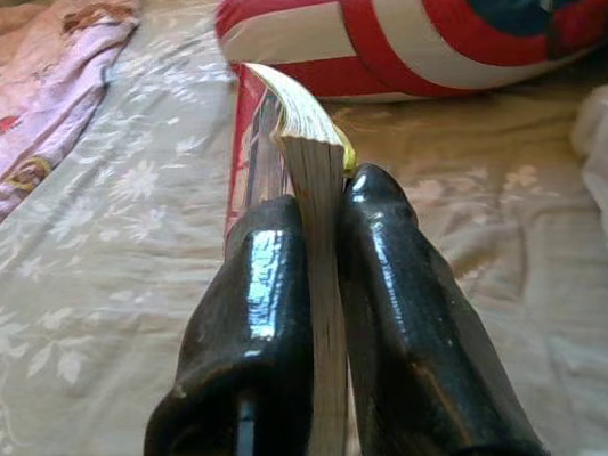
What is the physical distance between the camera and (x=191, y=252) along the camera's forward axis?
57.9 cm

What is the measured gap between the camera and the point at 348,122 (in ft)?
2.328

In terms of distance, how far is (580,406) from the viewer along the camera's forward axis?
1.220 feet

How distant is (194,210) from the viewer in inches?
25.09

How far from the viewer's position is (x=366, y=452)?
7.2 cm

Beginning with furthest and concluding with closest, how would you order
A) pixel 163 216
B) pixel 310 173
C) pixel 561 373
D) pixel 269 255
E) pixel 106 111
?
pixel 106 111 → pixel 163 216 → pixel 561 373 → pixel 310 173 → pixel 269 255

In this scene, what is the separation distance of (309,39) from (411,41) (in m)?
0.145

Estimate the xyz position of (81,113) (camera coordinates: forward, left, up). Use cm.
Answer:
(84.8, 41.5, 21.3)

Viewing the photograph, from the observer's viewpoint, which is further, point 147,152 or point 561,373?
point 147,152

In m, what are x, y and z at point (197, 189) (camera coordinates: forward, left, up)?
(0.668, 0.156, 0.056)

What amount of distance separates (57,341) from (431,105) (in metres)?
0.593

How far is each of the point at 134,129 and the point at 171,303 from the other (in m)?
0.421

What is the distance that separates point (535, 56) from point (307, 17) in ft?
1.040

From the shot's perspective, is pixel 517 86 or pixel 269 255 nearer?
pixel 269 255

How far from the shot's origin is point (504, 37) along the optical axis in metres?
0.582

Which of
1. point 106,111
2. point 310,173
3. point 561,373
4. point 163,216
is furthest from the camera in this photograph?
point 106,111

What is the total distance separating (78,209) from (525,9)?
0.677 m

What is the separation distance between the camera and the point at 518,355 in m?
0.412

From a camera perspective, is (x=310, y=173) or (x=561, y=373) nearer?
(x=310, y=173)

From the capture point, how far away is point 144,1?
1290 mm

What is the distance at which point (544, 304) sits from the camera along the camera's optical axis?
44.2 cm

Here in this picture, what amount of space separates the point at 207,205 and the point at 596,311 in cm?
47.5

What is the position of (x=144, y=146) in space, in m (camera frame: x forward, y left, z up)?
(0.774, 0.272, 0.138)
